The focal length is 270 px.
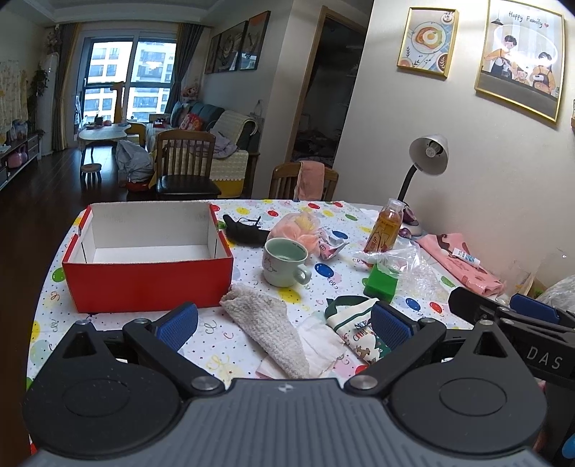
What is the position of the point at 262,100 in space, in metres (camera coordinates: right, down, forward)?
(-0.201, -1.254, 2.191)

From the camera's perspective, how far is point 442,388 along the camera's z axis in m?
0.049

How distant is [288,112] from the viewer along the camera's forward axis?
223.5cm

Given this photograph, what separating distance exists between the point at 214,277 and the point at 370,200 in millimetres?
1113

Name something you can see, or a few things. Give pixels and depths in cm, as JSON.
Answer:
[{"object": "orange drink bottle", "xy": [386, 226], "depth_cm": 62.1}, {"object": "crumpled white tissue", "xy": [318, 342], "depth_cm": 41.4}, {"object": "green block", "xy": [380, 283], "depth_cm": 56.3}, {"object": "long beige knitted cloth", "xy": [267, 323], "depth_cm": 38.3}, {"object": "pale green ceramic mug", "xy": [283, 262], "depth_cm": 49.2}, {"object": "worktop", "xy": [248, 272], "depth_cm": 55.2}]

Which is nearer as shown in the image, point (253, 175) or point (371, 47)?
point (371, 47)

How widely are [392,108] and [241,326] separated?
1.225 metres

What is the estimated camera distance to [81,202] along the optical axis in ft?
6.583

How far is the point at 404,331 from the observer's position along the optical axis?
0.096 meters

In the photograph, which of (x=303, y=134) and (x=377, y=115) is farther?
(x=303, y=134)

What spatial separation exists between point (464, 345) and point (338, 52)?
421.8 cm

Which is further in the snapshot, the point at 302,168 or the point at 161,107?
the point at 161,107

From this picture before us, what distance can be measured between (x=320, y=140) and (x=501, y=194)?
3.270 meters

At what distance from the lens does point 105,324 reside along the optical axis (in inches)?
13.48

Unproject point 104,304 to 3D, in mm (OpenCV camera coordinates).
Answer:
(-287, 102, 349)

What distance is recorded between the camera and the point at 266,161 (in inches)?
94.16

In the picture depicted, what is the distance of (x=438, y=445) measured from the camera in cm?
3.3

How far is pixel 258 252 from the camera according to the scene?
62.6 centimetres
